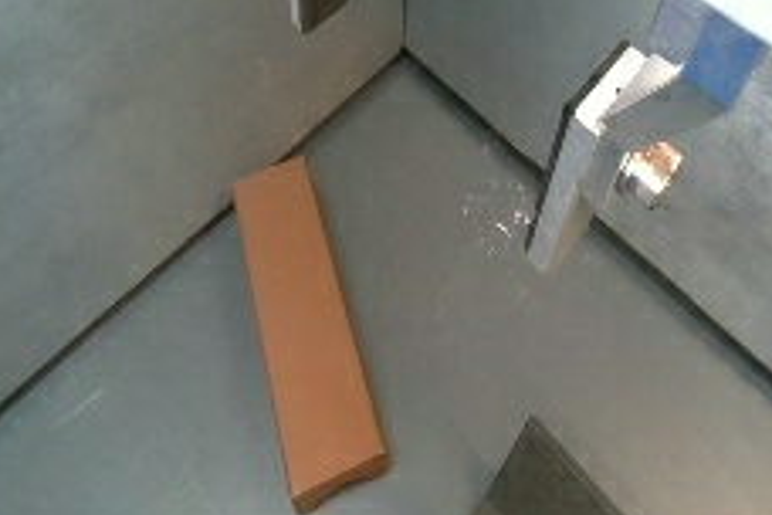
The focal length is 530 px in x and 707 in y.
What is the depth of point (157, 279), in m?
0.33
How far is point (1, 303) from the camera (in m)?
0.28
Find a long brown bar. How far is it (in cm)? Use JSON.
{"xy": [326, 415], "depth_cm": 26.0}
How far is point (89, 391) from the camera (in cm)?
29.7
